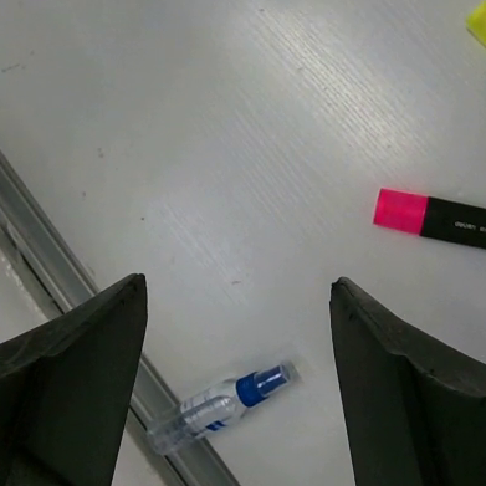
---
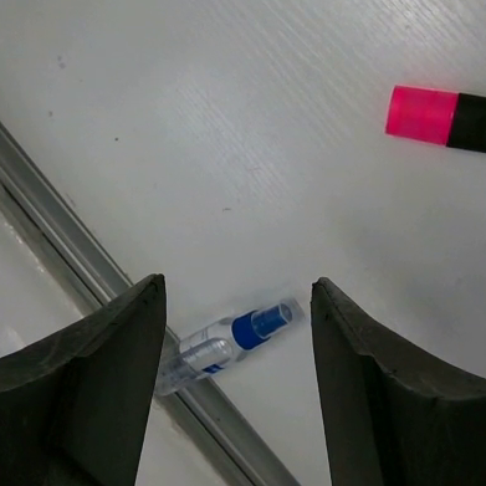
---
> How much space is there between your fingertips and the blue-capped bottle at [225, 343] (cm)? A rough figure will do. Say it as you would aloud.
Nineteen centimetres.
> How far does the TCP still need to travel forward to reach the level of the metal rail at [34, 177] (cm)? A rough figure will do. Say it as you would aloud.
Twenty-one centimetres.
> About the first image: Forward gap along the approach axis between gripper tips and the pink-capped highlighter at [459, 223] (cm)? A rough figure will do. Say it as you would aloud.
Twelve centimetres.
